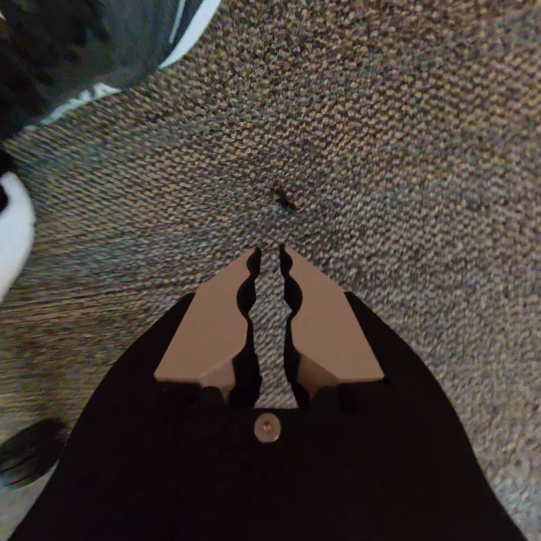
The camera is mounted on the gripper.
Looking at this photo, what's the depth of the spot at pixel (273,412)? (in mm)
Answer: 52
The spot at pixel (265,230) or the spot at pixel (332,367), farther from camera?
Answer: spot at pixel (265,230)
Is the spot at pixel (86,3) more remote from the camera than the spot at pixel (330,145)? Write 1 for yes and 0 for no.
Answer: 0
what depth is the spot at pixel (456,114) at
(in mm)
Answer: 179
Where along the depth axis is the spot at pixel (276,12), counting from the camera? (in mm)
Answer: 185
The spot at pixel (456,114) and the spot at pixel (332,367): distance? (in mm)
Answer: 229
